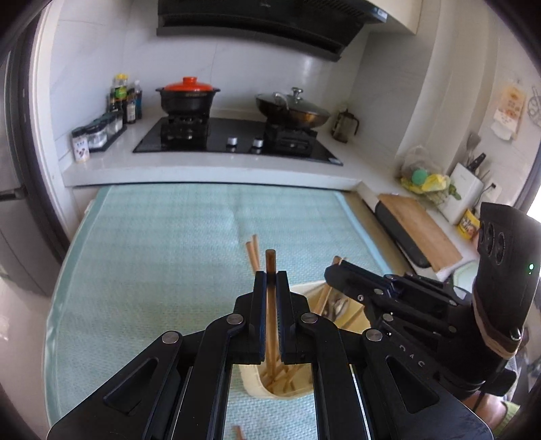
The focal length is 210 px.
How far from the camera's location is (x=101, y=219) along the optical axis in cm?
38.8

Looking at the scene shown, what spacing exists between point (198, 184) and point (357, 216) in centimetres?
48.7

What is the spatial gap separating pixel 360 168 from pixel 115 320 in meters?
0.913

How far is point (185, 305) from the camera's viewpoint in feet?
1.018

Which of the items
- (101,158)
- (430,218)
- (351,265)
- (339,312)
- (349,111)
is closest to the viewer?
(351,265)

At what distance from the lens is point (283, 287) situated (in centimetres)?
10.0

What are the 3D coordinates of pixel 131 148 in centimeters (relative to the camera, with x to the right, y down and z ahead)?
(-45.4, -24.9, 54.8)

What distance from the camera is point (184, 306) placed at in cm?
30.9

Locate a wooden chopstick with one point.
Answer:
(271, 305)

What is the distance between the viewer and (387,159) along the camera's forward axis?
0.800 meters

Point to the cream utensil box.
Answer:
[252, 381]

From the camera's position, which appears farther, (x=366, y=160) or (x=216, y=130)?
(x=366, y=160)

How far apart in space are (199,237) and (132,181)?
0.291 m

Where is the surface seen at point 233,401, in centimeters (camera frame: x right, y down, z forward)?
(-5.0, 24.8, 21.2)

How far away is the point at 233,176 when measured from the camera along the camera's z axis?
0.575 m

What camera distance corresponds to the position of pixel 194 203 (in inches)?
19.61

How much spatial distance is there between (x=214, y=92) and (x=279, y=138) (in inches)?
12.22

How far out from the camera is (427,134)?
2.269 feet

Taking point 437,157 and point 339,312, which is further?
point 437,157
